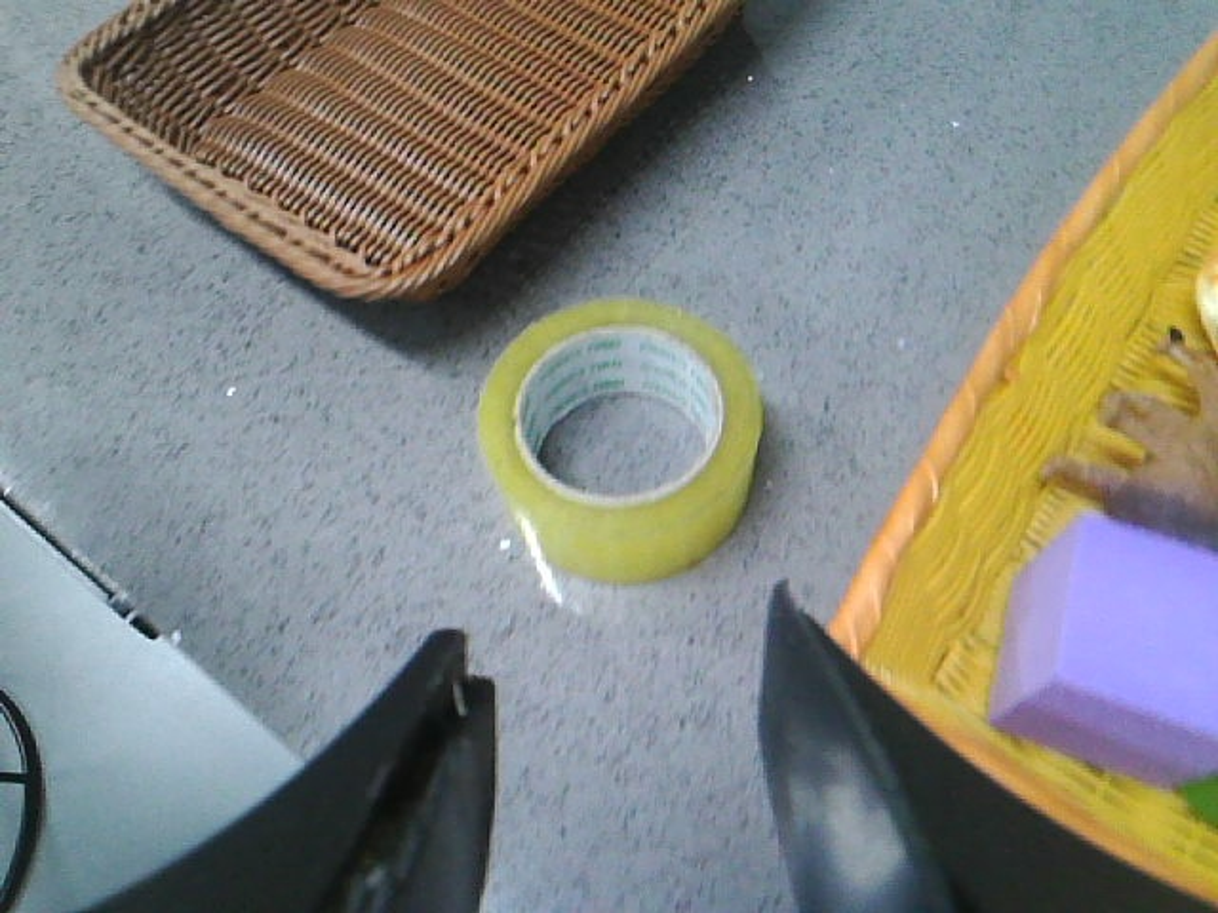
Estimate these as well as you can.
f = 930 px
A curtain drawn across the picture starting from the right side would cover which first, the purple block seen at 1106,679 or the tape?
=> the purple block
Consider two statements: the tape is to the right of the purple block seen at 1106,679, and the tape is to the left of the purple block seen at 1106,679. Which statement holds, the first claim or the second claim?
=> the second claim
